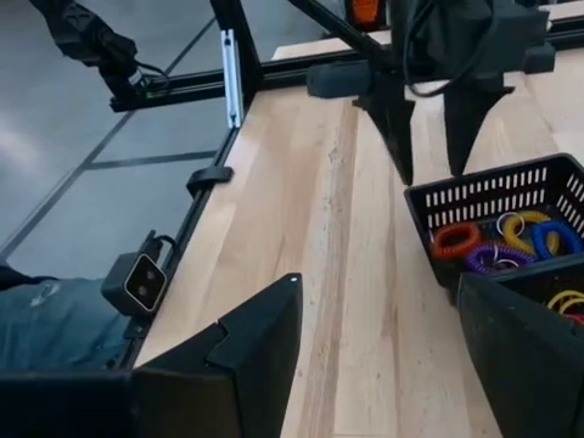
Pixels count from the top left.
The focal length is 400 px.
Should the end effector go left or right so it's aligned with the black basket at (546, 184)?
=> right
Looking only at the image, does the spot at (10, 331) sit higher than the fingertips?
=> No
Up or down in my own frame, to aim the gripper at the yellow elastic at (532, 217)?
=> down
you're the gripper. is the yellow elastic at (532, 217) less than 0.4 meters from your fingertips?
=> Yes
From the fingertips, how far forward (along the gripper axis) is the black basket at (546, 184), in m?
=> 0.261
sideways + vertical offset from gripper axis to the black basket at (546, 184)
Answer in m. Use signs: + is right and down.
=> (0.181, 0.041)
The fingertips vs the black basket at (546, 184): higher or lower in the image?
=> Lower
